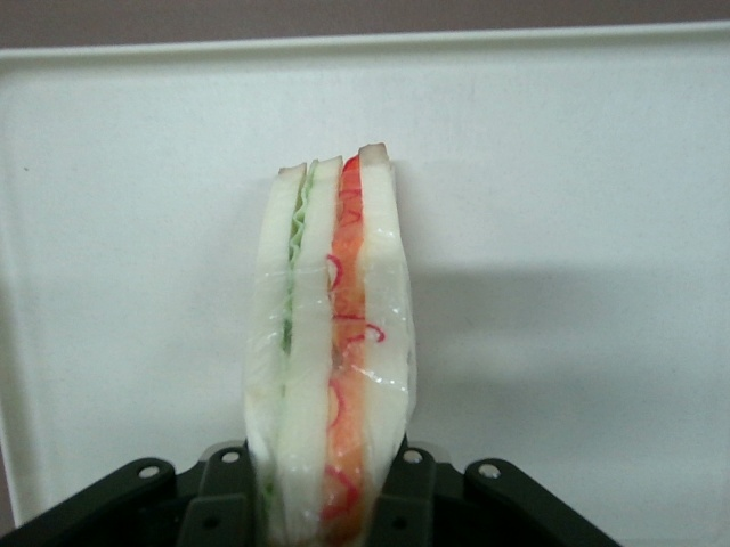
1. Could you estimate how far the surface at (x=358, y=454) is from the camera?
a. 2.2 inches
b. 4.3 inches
b
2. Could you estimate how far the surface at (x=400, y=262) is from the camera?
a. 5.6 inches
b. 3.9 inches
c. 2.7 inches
a
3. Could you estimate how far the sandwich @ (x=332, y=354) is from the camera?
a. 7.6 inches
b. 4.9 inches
b
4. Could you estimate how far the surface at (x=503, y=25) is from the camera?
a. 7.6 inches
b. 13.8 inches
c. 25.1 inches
a
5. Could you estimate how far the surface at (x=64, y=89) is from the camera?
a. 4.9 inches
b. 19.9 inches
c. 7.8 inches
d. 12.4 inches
c
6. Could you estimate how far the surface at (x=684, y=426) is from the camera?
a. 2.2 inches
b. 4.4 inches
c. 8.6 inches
c
